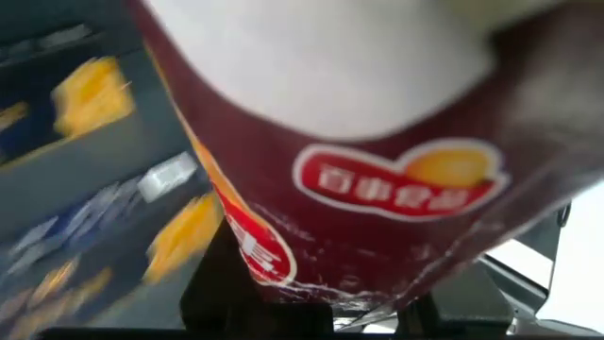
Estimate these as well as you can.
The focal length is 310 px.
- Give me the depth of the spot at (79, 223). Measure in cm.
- Roughly 18.7cm
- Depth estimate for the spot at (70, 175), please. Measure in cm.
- Roughly 31.9cm
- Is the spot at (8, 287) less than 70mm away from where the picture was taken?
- No
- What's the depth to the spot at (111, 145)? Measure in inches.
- Roughly 13.7in
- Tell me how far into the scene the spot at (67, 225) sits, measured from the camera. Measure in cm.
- Roughly 18.5cm
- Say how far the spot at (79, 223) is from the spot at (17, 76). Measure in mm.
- Roughly 193mm
